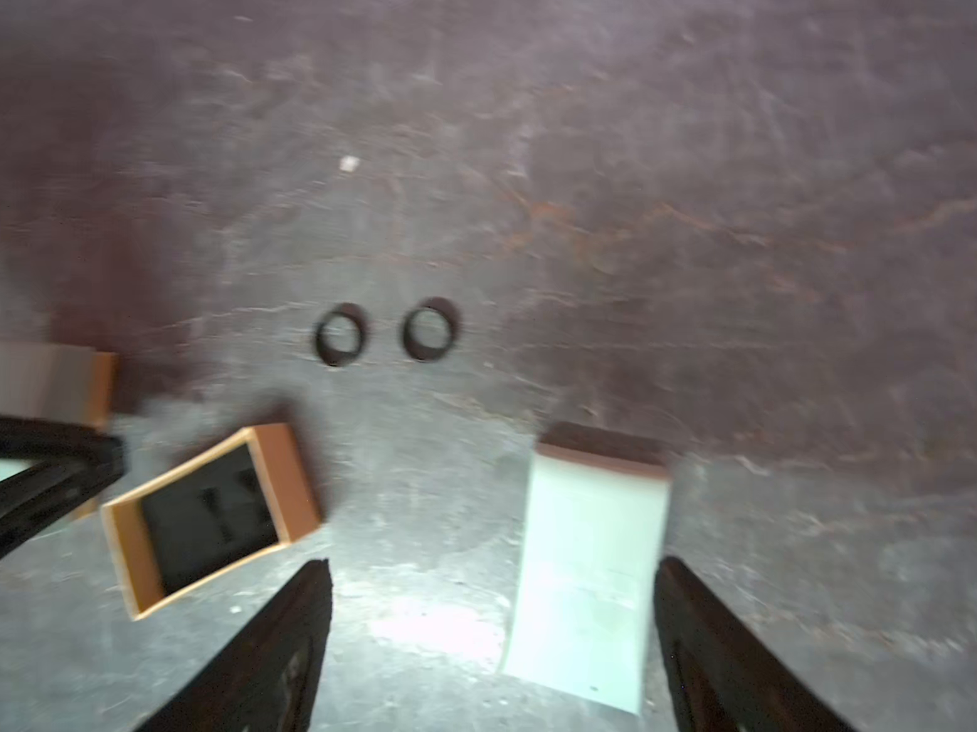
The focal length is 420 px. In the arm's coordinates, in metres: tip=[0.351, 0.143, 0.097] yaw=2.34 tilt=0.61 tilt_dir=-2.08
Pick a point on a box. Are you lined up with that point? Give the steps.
Box: pixel (227, 508)
Where the gripper would land if lowered straight down: (522, 512)
Offset right in the image ~ -0.129 m
Offset up in the image ~ -0.006 m
Image right, in the arm's axes = (cos(yaw), sin(yaw)) = (cos(2.34), sin(2.34)) = (-0.696, 0.718)
Image up, in the arm's axes = (-sin(yaw), cos(yaw)) = (-0.718, -0.696)
Move = offset right * image right + offset up * image up = -0.129 * (-0.696, 0.718) + (-0.006) * (-0.718, -0.696) = (0.094, -0.088) m
Goal = tip + move = (0.351, 0.143) + (0.094, -0.088) = (0.445, 0.055) m
Distance to move = sqrt(0.094**2 + (-0.088)**2) = 0.129 m
Lined up (within 0.02 m)? 0.129 >= 0.02, so no
